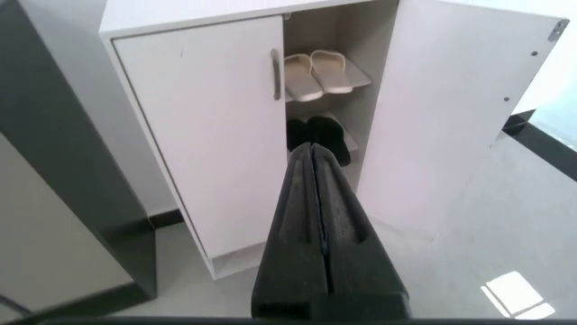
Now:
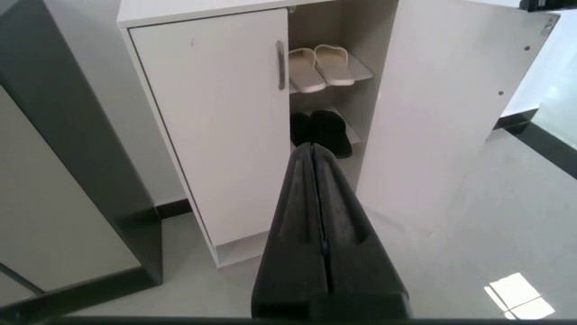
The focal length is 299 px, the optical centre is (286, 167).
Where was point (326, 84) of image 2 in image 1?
[323, 92]
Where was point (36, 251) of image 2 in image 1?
[21, 271]
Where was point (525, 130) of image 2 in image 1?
[522, 131]
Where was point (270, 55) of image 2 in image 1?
[265, 64]
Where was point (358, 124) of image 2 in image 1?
[356, 130]
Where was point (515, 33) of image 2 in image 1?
[521, 39]
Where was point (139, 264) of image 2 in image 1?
[130, 279]
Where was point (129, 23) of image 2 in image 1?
[113, 34]
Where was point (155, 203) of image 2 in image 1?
[148, 213]
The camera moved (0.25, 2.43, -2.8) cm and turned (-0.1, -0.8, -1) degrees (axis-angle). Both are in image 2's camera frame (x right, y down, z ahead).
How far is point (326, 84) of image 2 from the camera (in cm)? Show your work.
In image 1: (323, 92)
Lens distortion: small
With the camera's turn undone = (323, 92) rotated by (0.1, 0.8, 1) degrees = (329, 92)
Shift in y = 92 - 84 = 8 px, too small to triangulate
Depth ≈ 70.6 cm
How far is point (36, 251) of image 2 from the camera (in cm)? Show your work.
In image 1: (21, 271)
Lens distortion: small
With the camera's turn undone = (21, 271) rotated by (0.1, 0.8, 1) degrees = (27, 265)
Shift in y = 265 - 251 = 14 px
Pixels from centre = 265 - 167 = 98 px
Depth = (focal length · move down - pixels from centre · move ahead) / shift = (299 · 2.43 - 98 · (-2.8)) / 14 = (726.57 - (-274.4)) / 14 = 1000.97 / 14 = 71.5 cm
